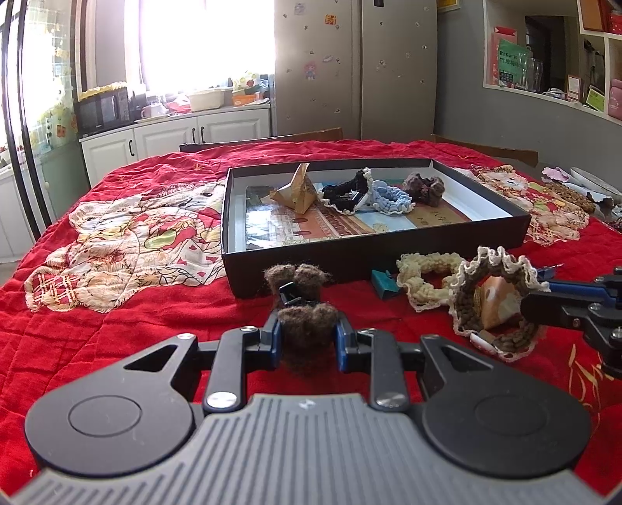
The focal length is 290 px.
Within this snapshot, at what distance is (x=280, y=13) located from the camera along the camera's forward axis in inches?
41.61

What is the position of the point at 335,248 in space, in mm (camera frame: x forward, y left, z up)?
(210, -20, -1)

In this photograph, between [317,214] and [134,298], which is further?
[317,214]

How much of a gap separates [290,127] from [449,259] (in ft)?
4.400

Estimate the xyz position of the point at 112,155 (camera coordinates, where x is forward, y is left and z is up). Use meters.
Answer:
(1.568, 1.326, 0.620)

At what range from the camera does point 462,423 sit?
0.149 feet

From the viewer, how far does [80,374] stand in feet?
0.459

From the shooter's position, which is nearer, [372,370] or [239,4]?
[372,370]

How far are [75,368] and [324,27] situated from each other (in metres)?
1.549

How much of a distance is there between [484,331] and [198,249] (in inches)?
10.15

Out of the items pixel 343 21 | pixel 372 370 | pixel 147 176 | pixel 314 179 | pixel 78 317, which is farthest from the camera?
pixel 343 21

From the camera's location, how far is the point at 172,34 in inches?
62.65

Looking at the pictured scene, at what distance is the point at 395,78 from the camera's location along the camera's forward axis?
1314 millimetres

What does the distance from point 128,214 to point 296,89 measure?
1.207 meters

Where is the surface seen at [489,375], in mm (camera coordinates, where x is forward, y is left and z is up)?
(61, -49, -35)

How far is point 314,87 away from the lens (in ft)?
4.254

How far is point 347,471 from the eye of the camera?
0.036m

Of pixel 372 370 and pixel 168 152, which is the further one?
pixel 168 152

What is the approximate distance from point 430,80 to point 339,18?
2.034 feet

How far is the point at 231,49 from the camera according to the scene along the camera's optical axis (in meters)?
1.745

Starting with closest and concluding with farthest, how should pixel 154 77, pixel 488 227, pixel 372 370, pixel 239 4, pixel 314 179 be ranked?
pixel 372 370 → pixel 488 227 → pixel 314 179 → pixel 239 4 → pixel 154 77

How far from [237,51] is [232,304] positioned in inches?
86.98

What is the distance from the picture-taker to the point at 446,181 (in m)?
0.399
